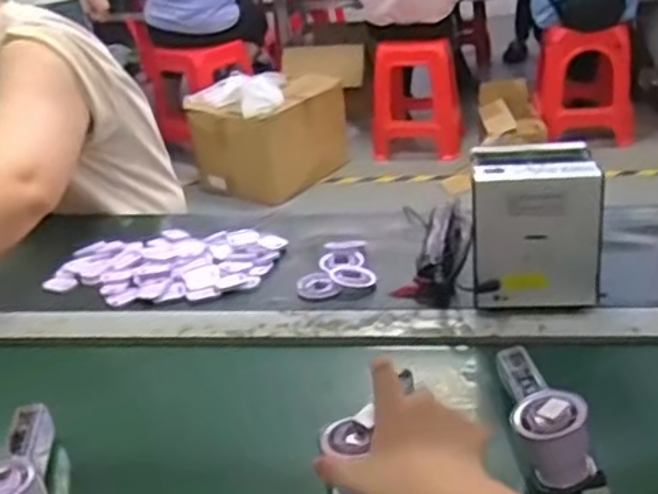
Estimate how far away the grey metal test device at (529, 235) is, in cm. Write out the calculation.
Endpoints: (537, 143), (538, 308)
Actual size ≈ 17.4 cm
Apparent size = √((538 - 537)² + (308 - 143)²) = 165 px
Focal length ≈ 760 px
Depth = focal length × actual size / apparent size = 760 × 17.4 / 165 = 80.1 cm
